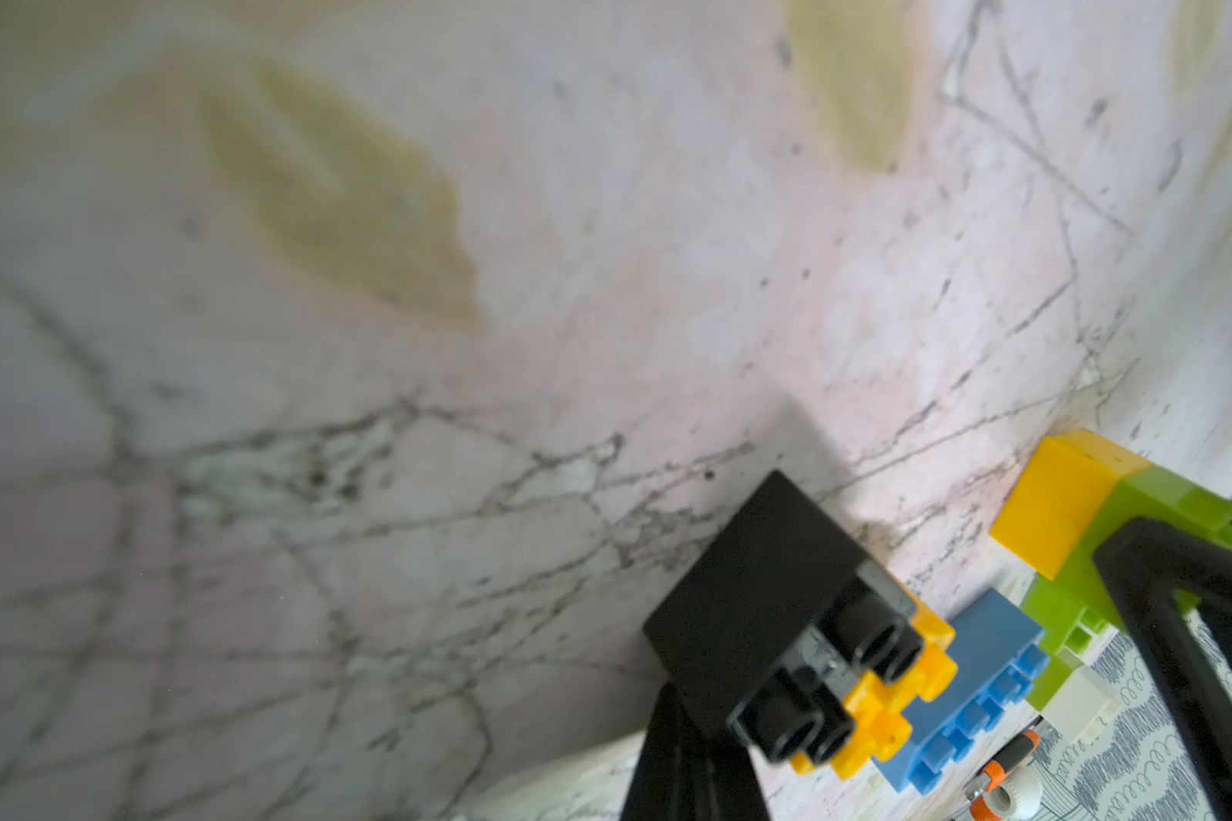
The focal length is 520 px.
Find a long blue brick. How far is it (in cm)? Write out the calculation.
Location: (995, 652)
Opposite edges: (897, 791), (1022, 611)
Size in the image = √((1022 − 897)² + (791 − 611)²) = 219 px
Physical size ≈ 6.9 cm
Depth = focal length × physical size ÷ size in the image = 520 × 6.9 ÷ 219 = 16.4 cm
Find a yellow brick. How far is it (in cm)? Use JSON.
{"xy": [1077, 466], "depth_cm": 13.6}
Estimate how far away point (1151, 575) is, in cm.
11.8
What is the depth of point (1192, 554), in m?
0.11
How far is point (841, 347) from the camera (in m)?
0.07
